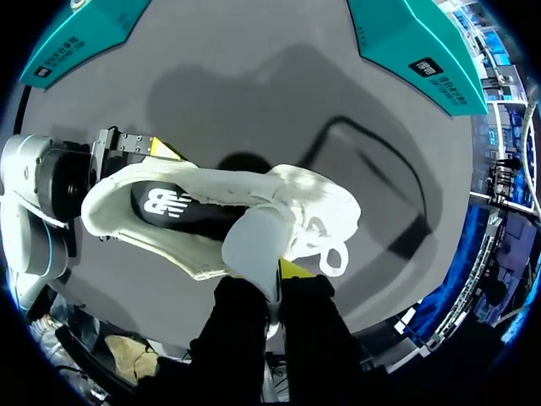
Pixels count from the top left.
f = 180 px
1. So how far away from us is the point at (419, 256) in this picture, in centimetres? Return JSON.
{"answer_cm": 32.2}
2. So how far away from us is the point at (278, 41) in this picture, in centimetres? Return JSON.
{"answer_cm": 18.8}
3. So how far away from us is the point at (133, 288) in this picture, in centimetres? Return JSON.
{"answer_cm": 21.2}
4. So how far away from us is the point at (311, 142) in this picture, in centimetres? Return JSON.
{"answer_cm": 22.4}
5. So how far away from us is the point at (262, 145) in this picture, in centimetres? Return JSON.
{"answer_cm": 21.4}
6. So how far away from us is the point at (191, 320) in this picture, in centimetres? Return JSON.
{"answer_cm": 24.2}
